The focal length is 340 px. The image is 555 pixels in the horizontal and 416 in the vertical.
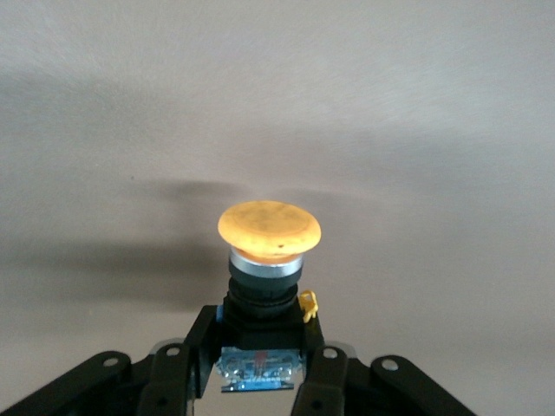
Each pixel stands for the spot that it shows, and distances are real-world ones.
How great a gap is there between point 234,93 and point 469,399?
308 millimetres

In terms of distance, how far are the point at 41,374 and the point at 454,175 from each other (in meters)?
0.285

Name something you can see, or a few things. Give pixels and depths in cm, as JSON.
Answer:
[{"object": "button", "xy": [267, 261], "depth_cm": 12.2}]

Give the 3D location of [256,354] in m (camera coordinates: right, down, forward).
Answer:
(-0.010, 0.060, 0.139)

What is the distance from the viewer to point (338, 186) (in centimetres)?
20.2

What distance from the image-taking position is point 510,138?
214 mm

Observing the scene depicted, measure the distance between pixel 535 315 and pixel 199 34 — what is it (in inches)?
12.41

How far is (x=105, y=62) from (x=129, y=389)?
14.3 cm

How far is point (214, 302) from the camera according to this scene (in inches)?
8.25

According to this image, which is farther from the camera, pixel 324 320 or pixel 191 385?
pixel 324 320

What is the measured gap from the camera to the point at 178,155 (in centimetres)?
17.9

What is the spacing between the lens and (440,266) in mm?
234

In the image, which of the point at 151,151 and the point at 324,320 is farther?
the point at 324,320

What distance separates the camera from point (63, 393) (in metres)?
0.093

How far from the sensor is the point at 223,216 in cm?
12.7

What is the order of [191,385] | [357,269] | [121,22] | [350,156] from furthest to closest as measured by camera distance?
1. [357,269]
2. [350,156]
3. [121,22]
4. [191,385]

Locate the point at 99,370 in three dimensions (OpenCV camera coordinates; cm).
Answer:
(-5.6, 5.0, 10.4)

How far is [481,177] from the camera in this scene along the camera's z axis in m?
0.219
